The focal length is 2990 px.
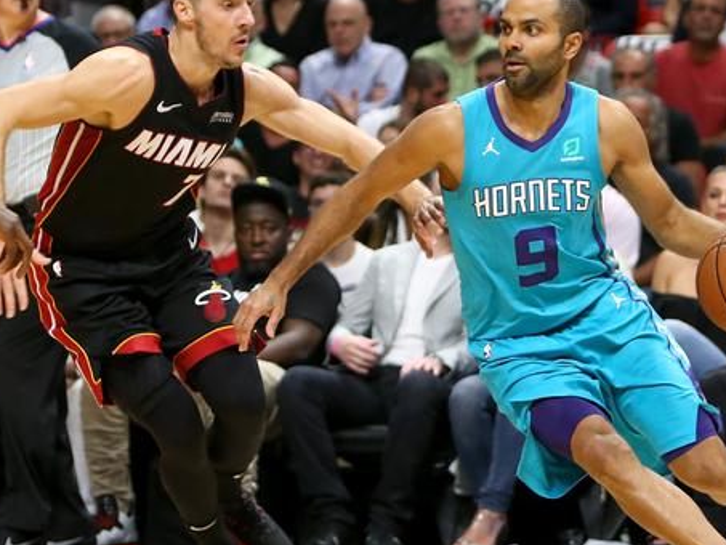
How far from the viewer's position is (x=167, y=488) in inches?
344

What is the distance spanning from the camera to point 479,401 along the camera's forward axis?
1199 centimetres

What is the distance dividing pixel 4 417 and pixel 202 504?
137 inches

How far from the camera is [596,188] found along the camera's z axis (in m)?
8.27

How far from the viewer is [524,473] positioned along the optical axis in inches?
328

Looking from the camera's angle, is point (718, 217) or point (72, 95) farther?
point (718, 217)

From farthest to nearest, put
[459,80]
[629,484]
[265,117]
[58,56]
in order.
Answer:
[459,80] > [58,56] > [265,117] > [629,484]

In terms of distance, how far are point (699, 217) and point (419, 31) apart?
9.55 meters

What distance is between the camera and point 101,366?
8.77 m

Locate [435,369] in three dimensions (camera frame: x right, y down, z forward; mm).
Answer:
(297, 400, 12320)

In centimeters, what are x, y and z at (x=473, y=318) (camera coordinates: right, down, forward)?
(31, 13, 846)

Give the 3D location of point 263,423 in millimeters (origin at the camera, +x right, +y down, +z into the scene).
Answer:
(-294, 449, 8862)

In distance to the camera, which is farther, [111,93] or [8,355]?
[8,355]

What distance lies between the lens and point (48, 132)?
11646mm

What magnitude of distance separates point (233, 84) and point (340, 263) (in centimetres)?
472

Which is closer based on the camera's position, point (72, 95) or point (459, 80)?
point (72, 95)

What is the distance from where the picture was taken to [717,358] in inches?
472

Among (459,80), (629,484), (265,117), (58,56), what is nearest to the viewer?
(629,484)

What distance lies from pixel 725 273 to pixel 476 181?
2.39 feet

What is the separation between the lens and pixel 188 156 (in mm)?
8747

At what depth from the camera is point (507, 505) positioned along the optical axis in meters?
11.8

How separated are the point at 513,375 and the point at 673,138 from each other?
6715mm

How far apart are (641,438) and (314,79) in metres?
8.95
